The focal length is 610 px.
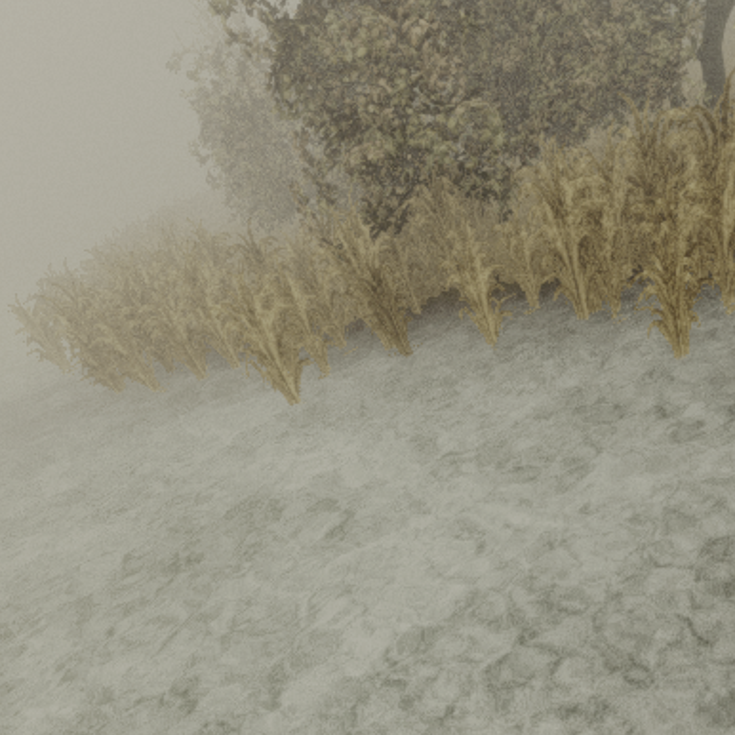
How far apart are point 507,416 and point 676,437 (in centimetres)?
185

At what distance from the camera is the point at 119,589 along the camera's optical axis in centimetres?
646

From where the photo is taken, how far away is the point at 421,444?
6.56 metres

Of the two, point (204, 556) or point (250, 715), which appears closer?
point (250, 715)

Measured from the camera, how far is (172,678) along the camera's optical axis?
490 centimetres

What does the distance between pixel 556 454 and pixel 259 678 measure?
10.4 ft

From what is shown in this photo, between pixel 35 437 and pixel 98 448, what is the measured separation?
108 inches

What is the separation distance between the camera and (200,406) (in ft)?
34.2

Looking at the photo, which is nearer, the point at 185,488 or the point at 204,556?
the point at 204,556

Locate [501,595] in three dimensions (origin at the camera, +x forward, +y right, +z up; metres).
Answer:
(4.20, 0.99, -1.68)

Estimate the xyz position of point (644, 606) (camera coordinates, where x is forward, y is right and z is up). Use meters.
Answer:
(3.59, 1.81, -1.56)

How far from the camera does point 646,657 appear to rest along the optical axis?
3271mm

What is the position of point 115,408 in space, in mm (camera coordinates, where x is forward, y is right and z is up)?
(12196, -4621, -882)

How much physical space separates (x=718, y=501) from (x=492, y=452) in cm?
223

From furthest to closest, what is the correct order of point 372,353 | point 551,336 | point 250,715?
point 372,353, point 551,336, point 250,715

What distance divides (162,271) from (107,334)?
2.60 metres

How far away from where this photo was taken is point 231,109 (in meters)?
17.1

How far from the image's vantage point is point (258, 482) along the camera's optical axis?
7.31 m

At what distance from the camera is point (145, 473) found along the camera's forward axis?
888 cm

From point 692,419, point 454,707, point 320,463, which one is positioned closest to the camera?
point 454,707

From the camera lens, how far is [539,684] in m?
3.42

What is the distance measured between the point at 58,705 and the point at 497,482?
423 centimetres

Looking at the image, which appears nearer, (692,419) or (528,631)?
(528,631)
